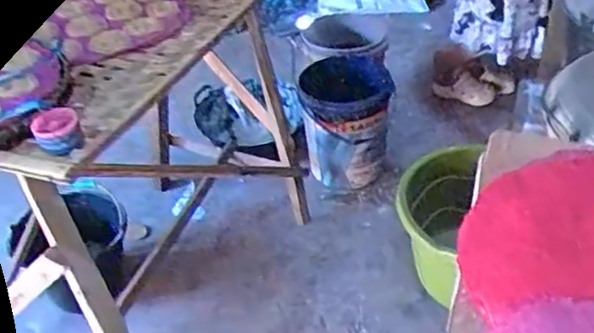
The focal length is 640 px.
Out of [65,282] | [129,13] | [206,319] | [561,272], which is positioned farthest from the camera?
[206,319]

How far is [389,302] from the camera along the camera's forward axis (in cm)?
189.6

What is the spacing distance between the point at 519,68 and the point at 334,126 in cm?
90.5

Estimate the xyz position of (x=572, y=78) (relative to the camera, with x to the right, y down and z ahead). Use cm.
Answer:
(54.3, -17.4, 125.3)

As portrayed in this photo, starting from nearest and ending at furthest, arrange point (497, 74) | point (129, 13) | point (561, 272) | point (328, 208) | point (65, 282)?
point (561, 272) → point (65, 282) → point (129, 13) → point (328, 208) → point (497, 74)

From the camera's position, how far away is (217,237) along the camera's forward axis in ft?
7.140

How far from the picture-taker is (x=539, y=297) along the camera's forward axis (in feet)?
2.076

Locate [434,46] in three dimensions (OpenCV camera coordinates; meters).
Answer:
(0.617, -0.541, 2.850)

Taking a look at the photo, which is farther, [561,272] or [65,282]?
[65,282]

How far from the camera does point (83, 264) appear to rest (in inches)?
49.07

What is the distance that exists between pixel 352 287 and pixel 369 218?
298mm

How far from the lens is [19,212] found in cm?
202.6

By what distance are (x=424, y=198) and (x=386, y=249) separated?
22.5 centimetres

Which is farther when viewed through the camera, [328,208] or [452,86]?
[452,86]

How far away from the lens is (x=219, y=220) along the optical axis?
7.310 ft

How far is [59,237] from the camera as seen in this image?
46.98 inches

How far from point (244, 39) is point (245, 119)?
45.4 centimetres

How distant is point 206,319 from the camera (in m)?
1.865

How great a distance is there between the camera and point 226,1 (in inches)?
57.08

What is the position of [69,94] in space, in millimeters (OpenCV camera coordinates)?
(-422, -134, 1179)

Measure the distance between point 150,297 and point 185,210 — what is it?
0.467 meters

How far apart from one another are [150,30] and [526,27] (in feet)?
5.307

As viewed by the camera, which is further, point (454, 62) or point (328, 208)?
point (454, 62)
